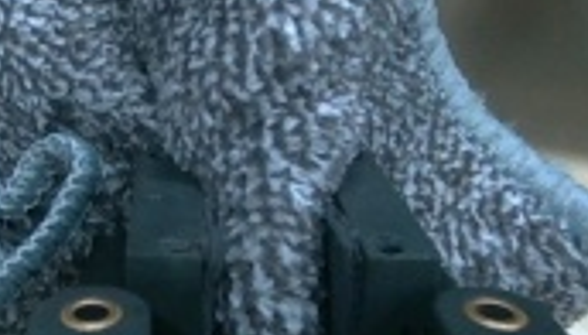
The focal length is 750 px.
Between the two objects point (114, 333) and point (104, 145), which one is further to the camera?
point (104, 145)

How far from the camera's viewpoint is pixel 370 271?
0.252 feet

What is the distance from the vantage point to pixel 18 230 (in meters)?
0.092

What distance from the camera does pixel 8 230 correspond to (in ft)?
0.302

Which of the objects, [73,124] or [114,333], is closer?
[114,333]

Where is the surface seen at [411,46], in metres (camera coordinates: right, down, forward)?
(0.016, -0.017, 0.106)

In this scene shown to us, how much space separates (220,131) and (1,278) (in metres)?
0.033

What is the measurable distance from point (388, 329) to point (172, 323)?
0.86 inches

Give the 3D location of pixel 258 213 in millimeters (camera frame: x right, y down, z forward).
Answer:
(-4, 5, 86)

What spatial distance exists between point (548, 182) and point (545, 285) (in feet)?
0.046

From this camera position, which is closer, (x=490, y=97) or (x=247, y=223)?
(x=247, y=223)

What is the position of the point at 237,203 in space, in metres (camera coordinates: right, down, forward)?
(-0.007, 0.004, 0.086)

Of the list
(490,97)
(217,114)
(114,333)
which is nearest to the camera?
(114,333)

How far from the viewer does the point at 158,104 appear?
93mm

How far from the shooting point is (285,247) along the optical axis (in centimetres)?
8.4

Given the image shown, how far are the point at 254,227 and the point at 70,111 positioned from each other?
0.029 meters

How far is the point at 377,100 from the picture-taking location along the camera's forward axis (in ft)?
0.331

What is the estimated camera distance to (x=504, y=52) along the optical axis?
29.5cm

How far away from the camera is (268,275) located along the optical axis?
83 mm

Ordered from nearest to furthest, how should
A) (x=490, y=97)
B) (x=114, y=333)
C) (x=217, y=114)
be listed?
1. (x=114, y=333)
2. (x=217, y=114)
3. (x=490, y=97)

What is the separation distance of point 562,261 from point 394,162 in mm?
26

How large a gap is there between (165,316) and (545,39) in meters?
0.264

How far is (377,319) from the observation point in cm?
7.8
